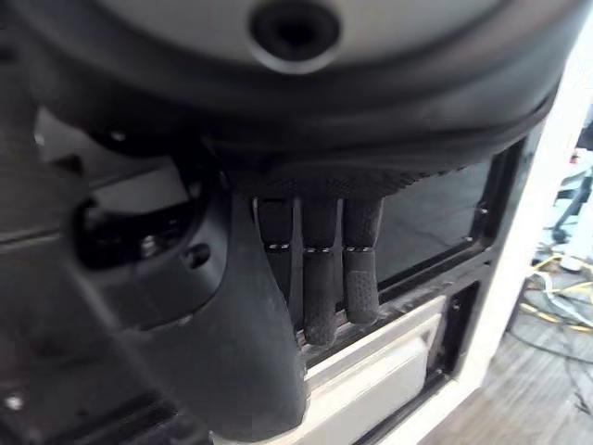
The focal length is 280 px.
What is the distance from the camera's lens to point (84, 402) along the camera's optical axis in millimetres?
189

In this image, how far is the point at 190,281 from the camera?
6.2 cm

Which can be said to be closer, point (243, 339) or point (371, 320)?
point (243, 339)

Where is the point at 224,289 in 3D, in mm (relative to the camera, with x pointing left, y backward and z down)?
(18, -70, 14)

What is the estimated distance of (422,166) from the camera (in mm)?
64

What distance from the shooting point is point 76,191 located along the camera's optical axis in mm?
140

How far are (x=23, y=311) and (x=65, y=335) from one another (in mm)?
27

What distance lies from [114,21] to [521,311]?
42.30 inches

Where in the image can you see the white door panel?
[389, 366]

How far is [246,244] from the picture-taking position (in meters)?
0.080

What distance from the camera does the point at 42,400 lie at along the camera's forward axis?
6.84 inches

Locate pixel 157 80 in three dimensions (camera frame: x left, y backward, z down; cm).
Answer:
(2.4, -4.7, -2.6)

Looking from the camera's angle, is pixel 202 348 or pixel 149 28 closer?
pixel 149 28

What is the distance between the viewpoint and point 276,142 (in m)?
0.056

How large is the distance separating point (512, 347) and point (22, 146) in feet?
3.171

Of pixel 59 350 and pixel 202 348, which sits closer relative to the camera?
pixel 202 348

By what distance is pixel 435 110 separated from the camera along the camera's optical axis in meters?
0.051

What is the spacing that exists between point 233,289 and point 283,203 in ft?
0.169
